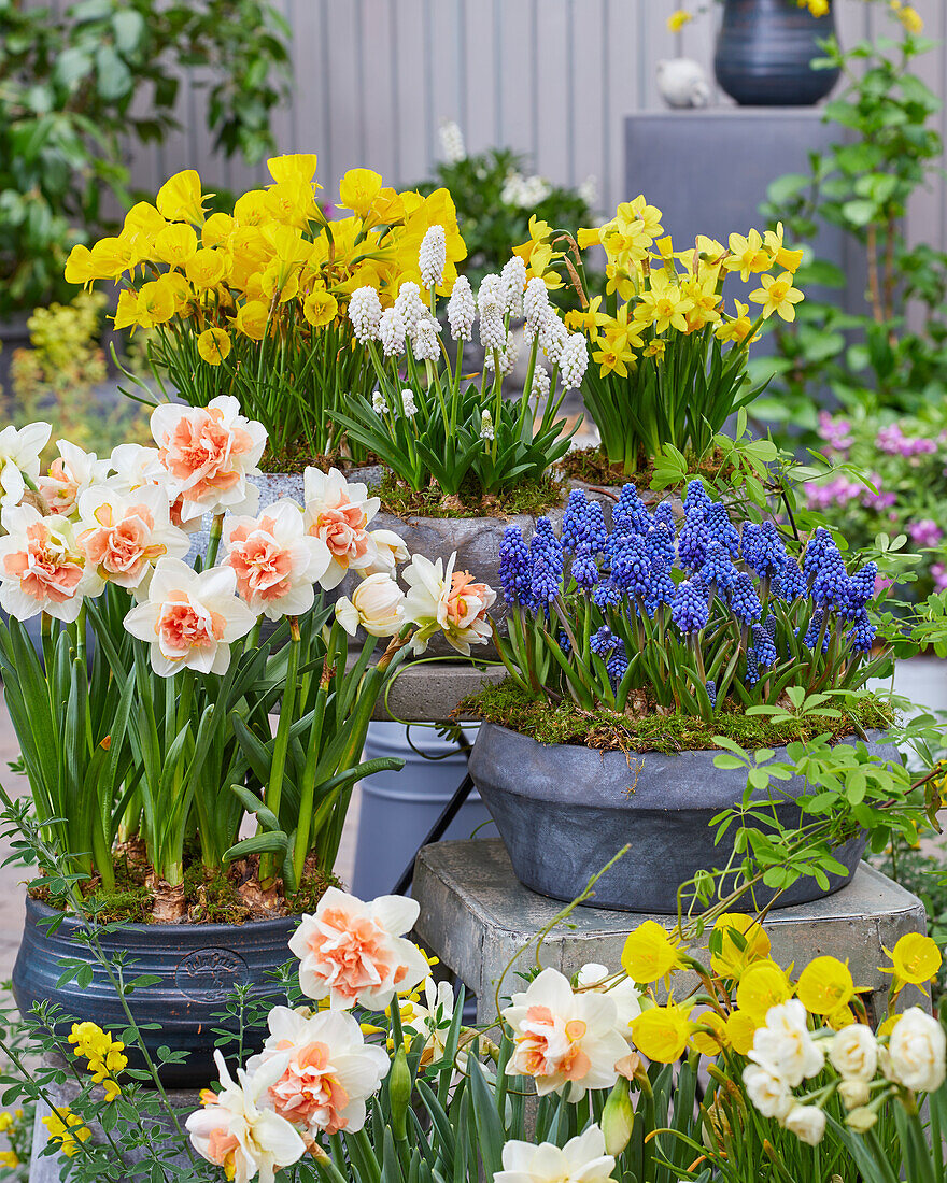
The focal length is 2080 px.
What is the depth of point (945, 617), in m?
1.449
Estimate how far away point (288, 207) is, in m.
1.633
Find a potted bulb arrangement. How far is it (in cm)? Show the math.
Position in the image: (677, 702)
Edges: (471, 770), (873, 636)
Apparent size = sqrt((873 - 471)^2 + (770 - 636)^2) = 424 px
Real size ≈ 29.7 cm
Depth = focal length * real size / apparent size = 2080 * 29.7 / 424 = 145.7 cm
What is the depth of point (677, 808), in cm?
141.2
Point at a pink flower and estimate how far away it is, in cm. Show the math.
Position in the image: (321, 1068)
Edges: (280, 1007), (359, 1128)
Apparent size = sqrt((359 - 280)^2 + (1128 - 1007)^2) = 145 px
Real size ≈ 8.5 cm
Depth = focal length * real size / apparent size = 2080 * 8.5 / 145 = 121.9 cm
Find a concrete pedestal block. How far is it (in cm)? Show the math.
Position in the image: (517, 913)
Edges: (421, 917), (921, 931)
Apparent size = sqrt((921 - 421)^2 + (931 - 917)^2) = 500 px
Real size ≈ 35.4 cm
Depth = focal length * real size / apparent size = 2080 * 35.4 / 500 = 147.3 cm
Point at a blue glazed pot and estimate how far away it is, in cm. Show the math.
Position in the image: (167, 1001)
Edges: (13, 974), (276, 986)
Apparent size = sqrt((276 - 13)^2 + (986 - 974)^2) = 263 px
Real size ≈ 18.5 cm
Depth = focal length * real size / apparent size = 2080 * 18.5 / 263 = 146.3 cm
